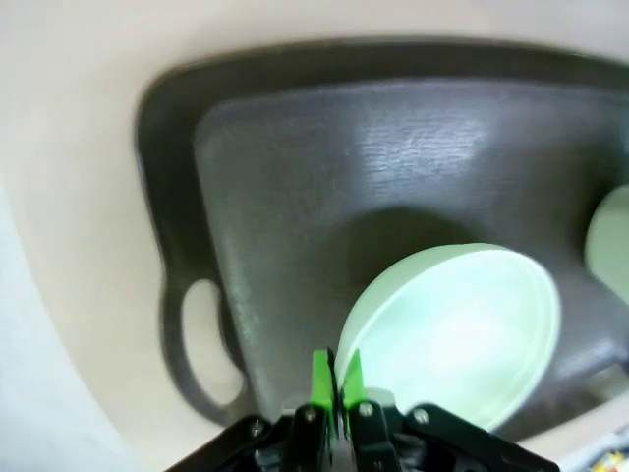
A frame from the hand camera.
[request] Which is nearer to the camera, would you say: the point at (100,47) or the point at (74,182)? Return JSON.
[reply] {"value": "point at (100,47)"}
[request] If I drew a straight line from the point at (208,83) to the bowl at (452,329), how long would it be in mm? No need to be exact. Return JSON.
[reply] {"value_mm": 170}
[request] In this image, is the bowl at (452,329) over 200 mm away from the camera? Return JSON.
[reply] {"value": false}
